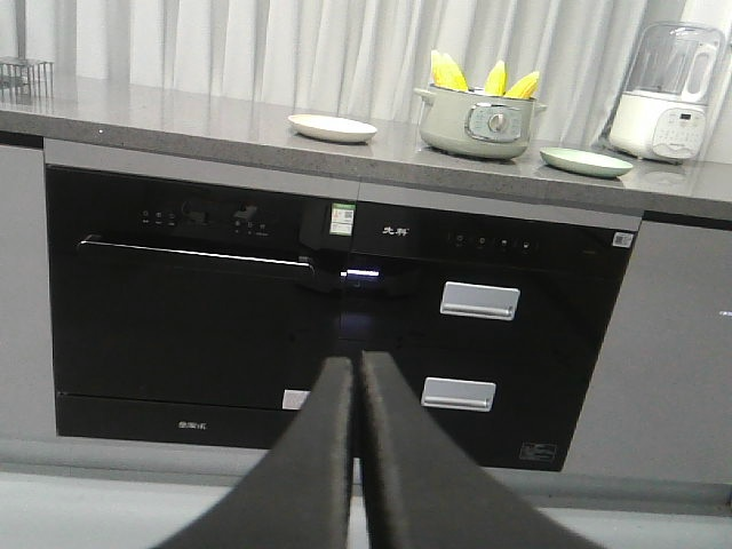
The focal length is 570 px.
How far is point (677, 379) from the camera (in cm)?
132.5
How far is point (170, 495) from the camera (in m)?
1.300
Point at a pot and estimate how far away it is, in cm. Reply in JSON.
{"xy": [471, 122], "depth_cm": 117.5}
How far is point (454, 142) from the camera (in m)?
1.206
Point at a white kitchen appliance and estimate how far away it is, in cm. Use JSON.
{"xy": [659, 125], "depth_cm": 154.1}
